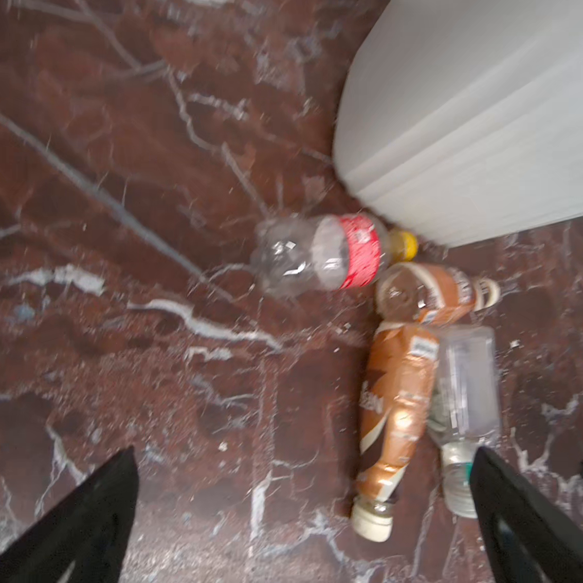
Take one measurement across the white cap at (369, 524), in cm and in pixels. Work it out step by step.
True size ≈ 3.2 cm
Endpoints: (350, 518), (390, 531)
Size in the image = √((390 − 350)² + (531 − 518)²) = 42 px
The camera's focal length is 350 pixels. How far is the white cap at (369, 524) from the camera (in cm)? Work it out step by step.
Distance from the camera = focal length × true size ÷ size in the image = 350 × 3.2 ÷ 42 = 26.7 cm
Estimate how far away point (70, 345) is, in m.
0.235
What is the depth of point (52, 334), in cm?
23.2
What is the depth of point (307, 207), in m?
0.343
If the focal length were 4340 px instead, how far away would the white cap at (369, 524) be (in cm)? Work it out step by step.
Distance from the camera = focal length × true size ÷ size in the image = 4340 × 3.2 ÷ 42 = 330.7 cm
